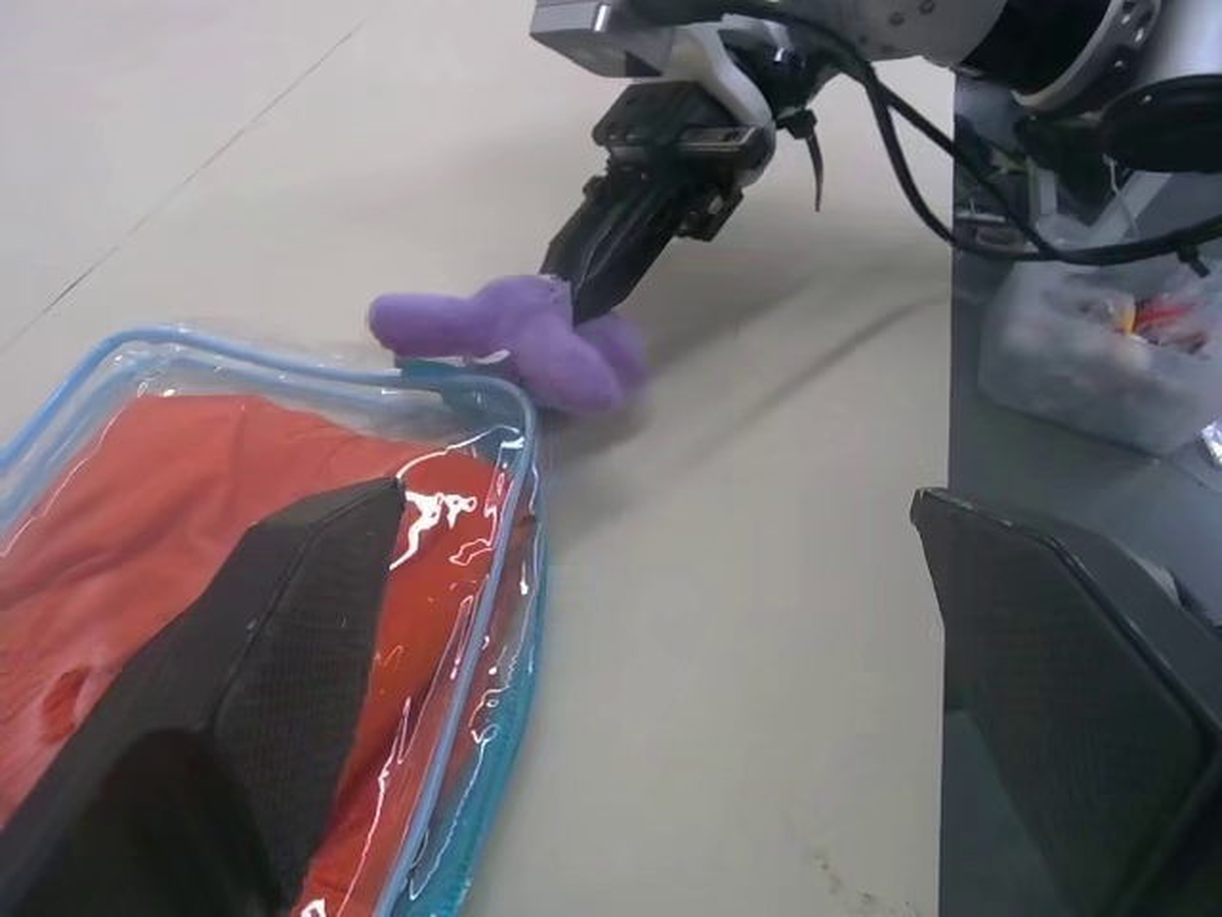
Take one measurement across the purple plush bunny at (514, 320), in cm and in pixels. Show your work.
Physical size ≈ 3.6 cm
Opposite edges: (498, 369), (530, 275)
Size in the image = √((530 - 498)² + (369 - 275)²) = 99 px
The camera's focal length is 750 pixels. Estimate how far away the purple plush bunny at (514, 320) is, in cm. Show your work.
Distance from the camera = focal length · physical size / size in the image = 750 · 3.6 / 99 = 27.3 cm
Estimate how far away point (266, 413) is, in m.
0.280
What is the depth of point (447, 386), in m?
0.290
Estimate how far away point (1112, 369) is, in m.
0.977
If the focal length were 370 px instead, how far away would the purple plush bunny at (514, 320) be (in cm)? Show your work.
Distance from the camera = focal length · physical size / size in the image = 370 · 3.6 / 99 = 13.5 cm
